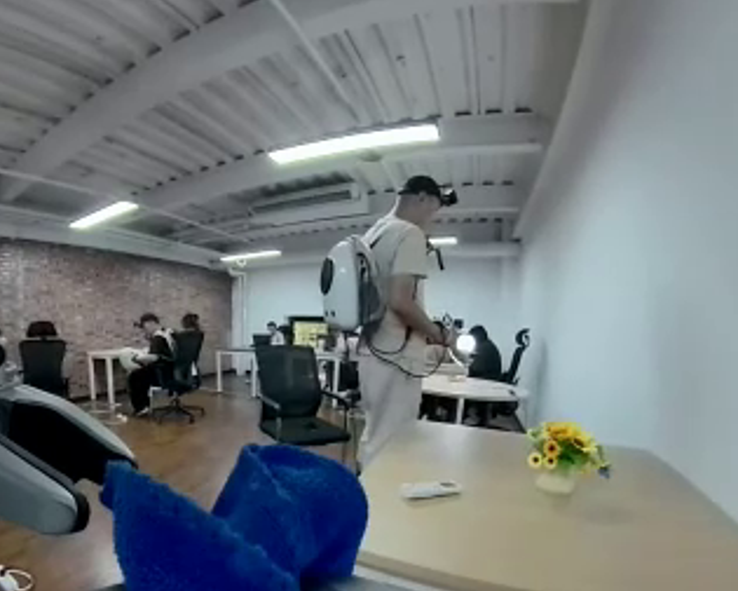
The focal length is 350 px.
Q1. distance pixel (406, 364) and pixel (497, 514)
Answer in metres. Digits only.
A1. 0.97

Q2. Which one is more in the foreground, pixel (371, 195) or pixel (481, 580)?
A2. pixel (481, 580)

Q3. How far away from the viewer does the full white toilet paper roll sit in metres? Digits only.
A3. no full white toilet paper roll visible

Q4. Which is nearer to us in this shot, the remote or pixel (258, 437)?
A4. remote

